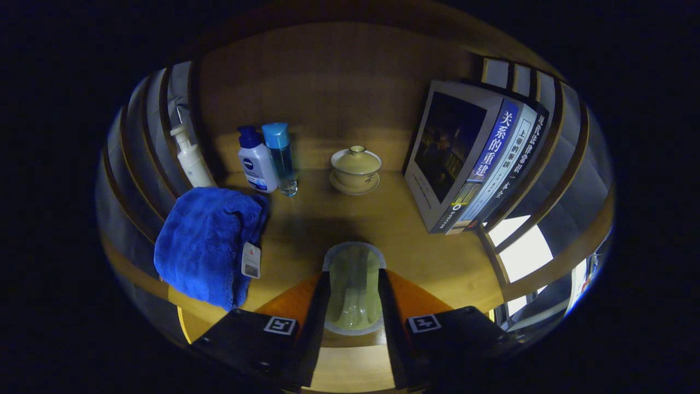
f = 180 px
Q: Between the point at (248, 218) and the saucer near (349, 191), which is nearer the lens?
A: point at (248, 218)
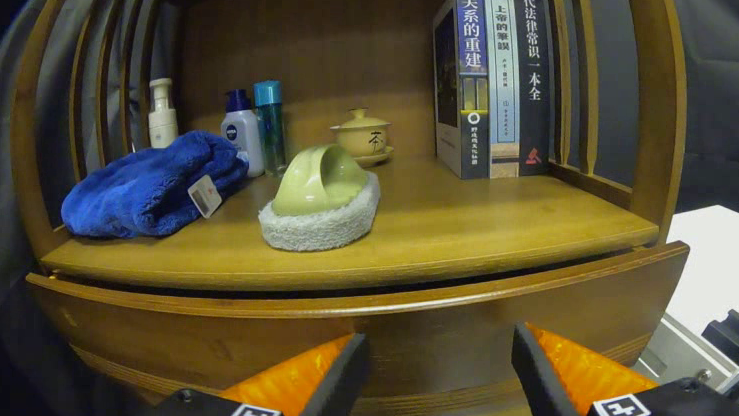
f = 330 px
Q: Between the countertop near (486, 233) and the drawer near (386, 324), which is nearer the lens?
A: drawer
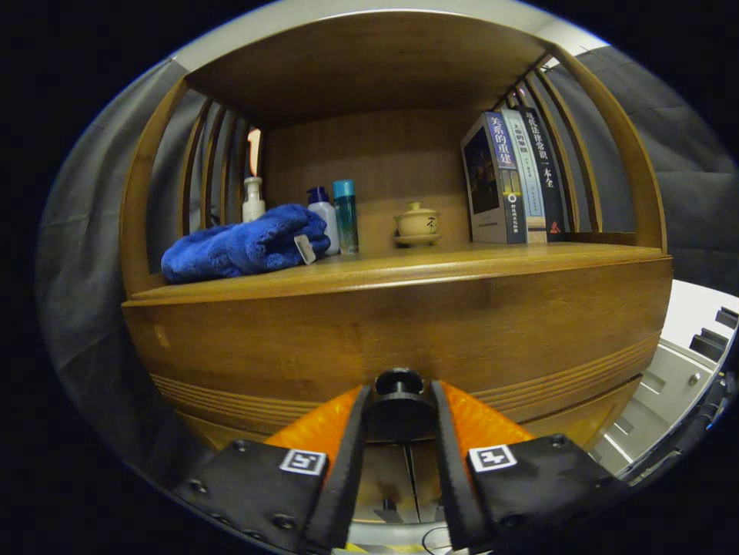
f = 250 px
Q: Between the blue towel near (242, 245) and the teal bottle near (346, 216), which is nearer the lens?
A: blue towel
